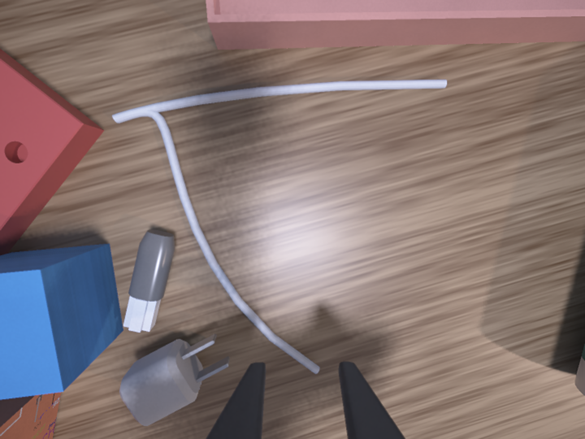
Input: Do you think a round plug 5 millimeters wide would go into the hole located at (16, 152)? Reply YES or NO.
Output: YES.
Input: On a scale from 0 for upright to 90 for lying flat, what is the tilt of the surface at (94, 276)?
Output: Approx. 0°.
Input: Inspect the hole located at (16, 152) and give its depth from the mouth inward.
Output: Approx. 6 millimeters.
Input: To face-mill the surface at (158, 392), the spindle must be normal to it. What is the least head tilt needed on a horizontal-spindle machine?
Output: Approx. 90°.
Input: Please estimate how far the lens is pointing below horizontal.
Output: Approx. 82°.
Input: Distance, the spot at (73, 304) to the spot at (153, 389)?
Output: Approx. 47 millimeters.
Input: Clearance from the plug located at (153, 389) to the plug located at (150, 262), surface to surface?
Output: Approx. 10 millimeters.
